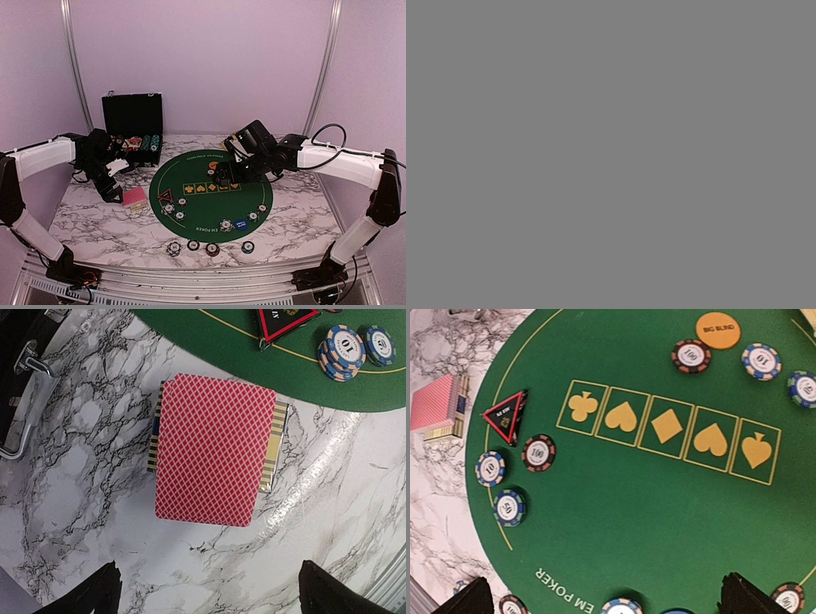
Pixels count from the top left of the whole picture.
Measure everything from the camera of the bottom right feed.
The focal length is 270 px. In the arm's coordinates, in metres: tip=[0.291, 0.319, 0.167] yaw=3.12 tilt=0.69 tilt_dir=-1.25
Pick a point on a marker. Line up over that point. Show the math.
Marker: at (506, 416)
Spot straight below the gripper: (652, 545)
Gap right in the image ≈ -0.156 m
Gap up in the image ≈ 0.140 m
Image right, in the arm's axes = (cos(yaw), sin(yaw)) = (cos(3.12), sin(3.12)) = (-1.000, 0.022)
Image up, in the arm's axes = (-sin(yaw), cos(yaw)) = (-0.022, -1.000)
Move = gap right × image right + gap up × image up = -0.156 × (-1.000, 0.022) + 0.140 × (-0.022, -1.000) = (0.153, -0.143) m
Goal = tip + move = (0.291, 0.319) + (0.153, -0.143) = (0.444, 0.176) m
Length of the move = √(0.153² + (-0.143)²) = 0.209 m
Lined up to begin with (within 0.02 m)? 0.209 ≥ 0.02, so no
